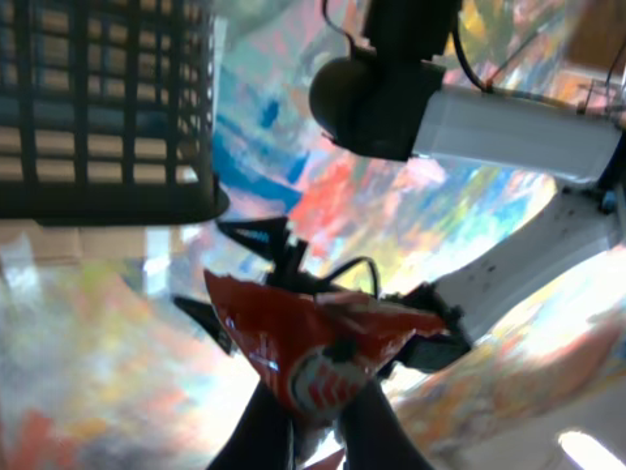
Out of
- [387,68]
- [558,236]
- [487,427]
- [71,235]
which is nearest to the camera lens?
[387,68]

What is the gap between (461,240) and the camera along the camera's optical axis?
1.58m

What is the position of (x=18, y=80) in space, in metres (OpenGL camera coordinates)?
(-0.211, 0.111, -0.299)

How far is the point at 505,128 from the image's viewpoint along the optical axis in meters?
0.32

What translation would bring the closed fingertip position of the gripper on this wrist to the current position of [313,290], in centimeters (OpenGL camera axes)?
(0.1, -1.9, -31.1)

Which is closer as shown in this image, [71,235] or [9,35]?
[9,35]

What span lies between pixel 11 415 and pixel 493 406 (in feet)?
8.12

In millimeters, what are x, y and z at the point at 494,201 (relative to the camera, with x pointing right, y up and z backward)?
(677, 124, -1574)

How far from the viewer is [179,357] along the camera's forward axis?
1.14 meters

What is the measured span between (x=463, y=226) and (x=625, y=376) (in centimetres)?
212.0

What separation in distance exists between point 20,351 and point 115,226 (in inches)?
29.64

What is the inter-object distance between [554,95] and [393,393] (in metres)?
1.36

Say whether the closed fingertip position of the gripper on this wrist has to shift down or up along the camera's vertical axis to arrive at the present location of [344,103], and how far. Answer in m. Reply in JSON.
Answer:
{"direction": "up", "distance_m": 0.125}

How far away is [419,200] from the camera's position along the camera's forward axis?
1341mm

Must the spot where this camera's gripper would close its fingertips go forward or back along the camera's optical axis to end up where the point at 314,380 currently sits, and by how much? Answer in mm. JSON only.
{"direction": "back", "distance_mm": 23}

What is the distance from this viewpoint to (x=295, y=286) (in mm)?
401

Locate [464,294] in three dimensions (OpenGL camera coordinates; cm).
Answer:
(15.6, -6.1, -43.3)

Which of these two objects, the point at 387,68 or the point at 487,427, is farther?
the point at 487,427

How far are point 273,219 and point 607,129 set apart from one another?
0.31 meters

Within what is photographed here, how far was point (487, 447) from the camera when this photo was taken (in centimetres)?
297.1

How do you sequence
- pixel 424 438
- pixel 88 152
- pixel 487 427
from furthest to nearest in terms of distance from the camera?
1. pixel 487 427
2. pixel 424 438
3. pixel 88 152

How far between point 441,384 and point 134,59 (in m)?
2.10

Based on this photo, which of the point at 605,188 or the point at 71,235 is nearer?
the point at 605,188

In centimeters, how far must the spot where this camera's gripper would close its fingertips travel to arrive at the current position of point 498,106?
28.8

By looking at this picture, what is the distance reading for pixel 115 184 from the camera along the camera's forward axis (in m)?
0.36

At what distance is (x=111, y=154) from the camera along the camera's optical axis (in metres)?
0.35

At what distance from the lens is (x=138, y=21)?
0.33 metres
